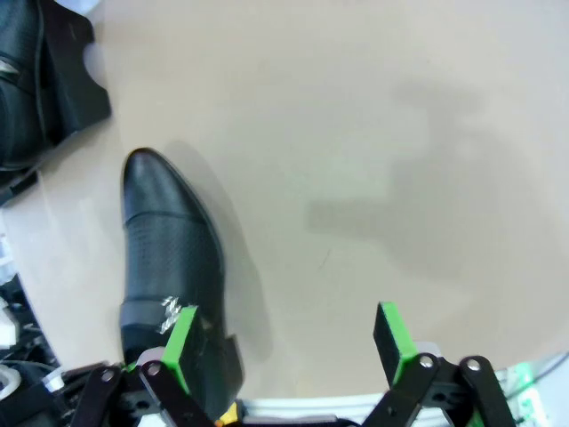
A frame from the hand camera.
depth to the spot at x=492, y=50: 21.9 cm
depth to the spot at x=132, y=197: 28.3 cm
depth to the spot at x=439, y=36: 23.2 cm
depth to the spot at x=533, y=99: 21.7 cm
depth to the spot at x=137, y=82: 33.4 cm
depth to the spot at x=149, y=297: 24.8 cm
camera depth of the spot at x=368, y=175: 28.6 cm
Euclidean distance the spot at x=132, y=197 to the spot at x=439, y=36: 32.0 cm
